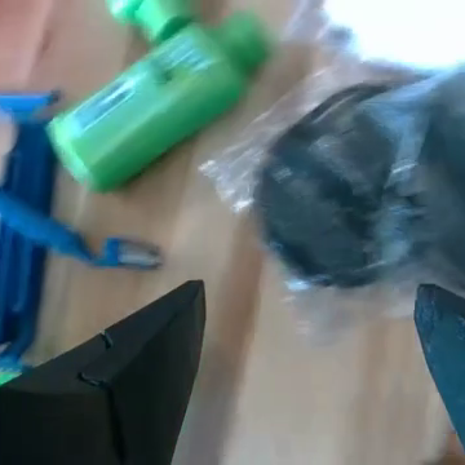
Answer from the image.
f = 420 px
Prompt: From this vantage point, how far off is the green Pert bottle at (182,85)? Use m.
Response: approx. 0.17 meters

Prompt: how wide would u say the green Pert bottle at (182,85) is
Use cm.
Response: approx. 4 centimeters

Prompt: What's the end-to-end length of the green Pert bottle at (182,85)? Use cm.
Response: approx. 10 centimeters

